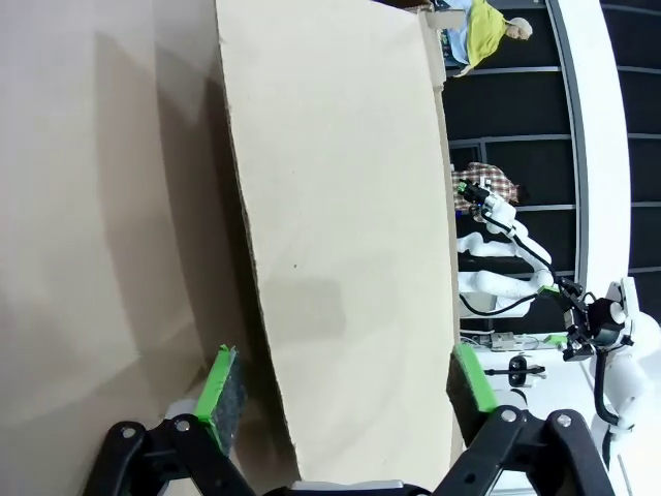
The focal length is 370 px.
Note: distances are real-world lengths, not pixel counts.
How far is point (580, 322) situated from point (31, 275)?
70.4cm

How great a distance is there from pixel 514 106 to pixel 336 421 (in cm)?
455.7

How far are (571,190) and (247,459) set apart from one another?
15.576 feet

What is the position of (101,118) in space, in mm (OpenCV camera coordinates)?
(-78, -46, 105)

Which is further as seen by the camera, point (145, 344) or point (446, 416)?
point (446, 416)

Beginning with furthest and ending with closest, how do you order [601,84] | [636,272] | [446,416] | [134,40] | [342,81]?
[636,272]
[601,84]
[446,416]
[342,81]
[134,40]

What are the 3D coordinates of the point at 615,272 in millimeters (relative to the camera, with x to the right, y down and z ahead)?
(3484, 228, 3641)

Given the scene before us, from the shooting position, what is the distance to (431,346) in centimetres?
21.0

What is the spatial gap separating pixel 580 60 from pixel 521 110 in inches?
39.27

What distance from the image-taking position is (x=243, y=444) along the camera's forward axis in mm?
166

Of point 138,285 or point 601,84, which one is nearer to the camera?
point 138,285

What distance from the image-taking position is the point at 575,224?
3.869 meters

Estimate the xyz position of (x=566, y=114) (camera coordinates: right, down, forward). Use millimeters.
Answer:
(2755, -1625, 3544)

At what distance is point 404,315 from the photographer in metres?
0.190

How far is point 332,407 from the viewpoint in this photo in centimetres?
16.2

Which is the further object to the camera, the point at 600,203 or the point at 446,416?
the point at 600,203

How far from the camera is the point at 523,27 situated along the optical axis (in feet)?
6.843

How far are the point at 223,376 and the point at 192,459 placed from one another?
41 mm

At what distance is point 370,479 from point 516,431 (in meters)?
0.133

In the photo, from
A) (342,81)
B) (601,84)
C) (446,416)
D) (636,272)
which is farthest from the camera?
(636,272)

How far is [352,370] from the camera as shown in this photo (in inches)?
6.64

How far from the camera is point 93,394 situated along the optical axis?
3.81 inches

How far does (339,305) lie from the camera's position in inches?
6.29
